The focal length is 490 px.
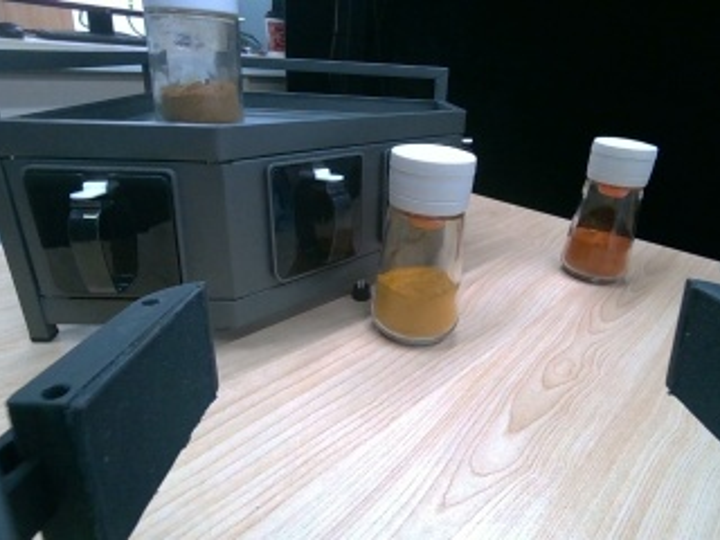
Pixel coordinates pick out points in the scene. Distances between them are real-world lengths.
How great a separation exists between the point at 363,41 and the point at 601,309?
1.450 metres

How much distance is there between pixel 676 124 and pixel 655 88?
0.090m

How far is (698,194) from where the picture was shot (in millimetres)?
979

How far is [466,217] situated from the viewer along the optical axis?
747 mm

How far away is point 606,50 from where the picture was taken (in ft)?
3.528

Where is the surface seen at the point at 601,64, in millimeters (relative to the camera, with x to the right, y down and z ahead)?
(556, -473, 1089)

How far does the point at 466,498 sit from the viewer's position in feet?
0.811

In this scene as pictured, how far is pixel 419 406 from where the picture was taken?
0.316 meters

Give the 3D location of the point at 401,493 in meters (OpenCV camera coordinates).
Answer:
(0.021, 0.114, 0.247)

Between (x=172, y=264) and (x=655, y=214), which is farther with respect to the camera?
(x=655, y=214)

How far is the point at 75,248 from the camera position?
0.299m

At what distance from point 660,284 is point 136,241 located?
0.545 m

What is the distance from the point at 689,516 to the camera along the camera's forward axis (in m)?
0.243

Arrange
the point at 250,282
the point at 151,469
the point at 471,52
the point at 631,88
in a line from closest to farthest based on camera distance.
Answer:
the point at 151,469, the point at 250,282, the point at 631,88, the point at 471,52

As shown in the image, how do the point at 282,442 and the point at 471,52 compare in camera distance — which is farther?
the point at 471,52

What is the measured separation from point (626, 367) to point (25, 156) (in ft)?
1.469

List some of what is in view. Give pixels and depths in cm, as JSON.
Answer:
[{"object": "orange-powder jar", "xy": [610, 208], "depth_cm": 50.8}, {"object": "yellow-powder jar", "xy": [426, 241], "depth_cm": 34.5}, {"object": "dark grey rack", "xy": [226, 136], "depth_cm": 31.0}]

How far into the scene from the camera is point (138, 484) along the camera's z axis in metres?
0.074
